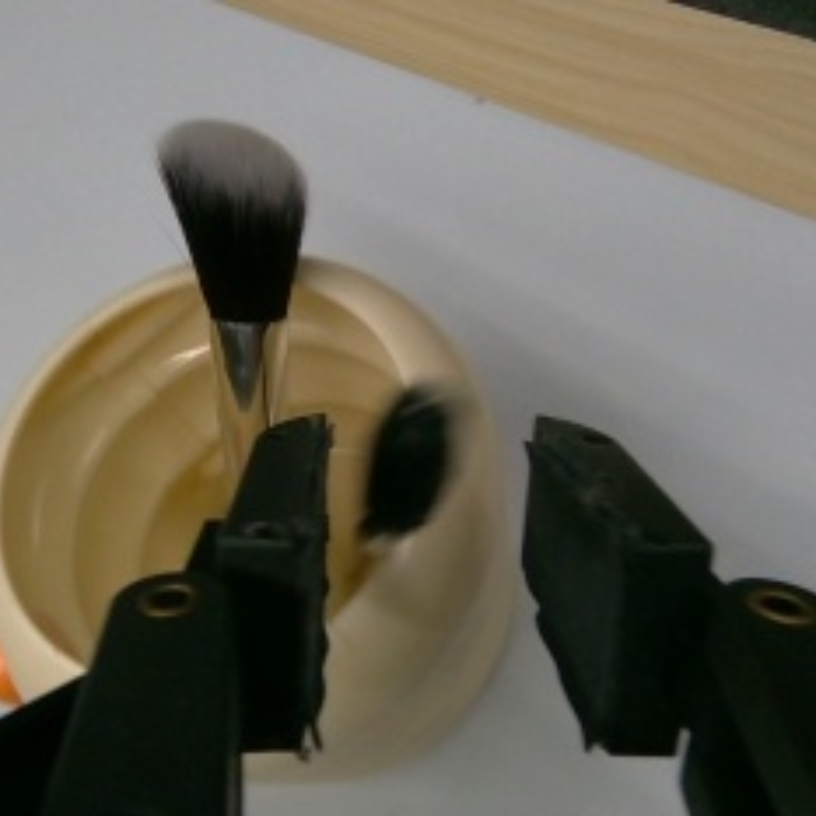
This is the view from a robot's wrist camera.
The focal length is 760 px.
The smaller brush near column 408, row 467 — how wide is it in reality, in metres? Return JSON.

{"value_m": 0.013}

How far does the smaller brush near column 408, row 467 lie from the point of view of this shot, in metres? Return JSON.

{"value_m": 0.120}

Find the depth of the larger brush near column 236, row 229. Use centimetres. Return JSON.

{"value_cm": 13.0}

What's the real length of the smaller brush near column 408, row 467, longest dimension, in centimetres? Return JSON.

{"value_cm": 2.6}

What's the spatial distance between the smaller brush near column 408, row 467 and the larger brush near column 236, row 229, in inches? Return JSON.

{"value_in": 2.0}

